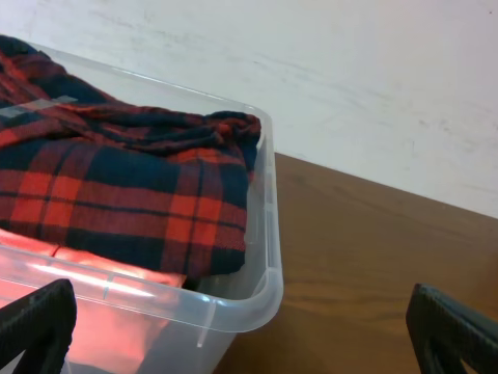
Input: How far is the container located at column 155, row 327 displaced sideways from the gripper fingers? Tell me briefly.
Output: Just about 0.045 meters to the left.
Input: How far does the hand need to go straight ahead to be even with the plaid garment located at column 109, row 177? Tell me briefly.
Output: Around 0.103 meters forward.
Input: If the gripper moves 0.03 meters in the direction it points, is it still short of the container, or not? Write 1 for yes and 0 for no.
Output: 1
Input: What's the lateral misalignment of the plaid garment relative to the jaws? Answer in a sentence.
Output: That's 0.075 meters to the left.
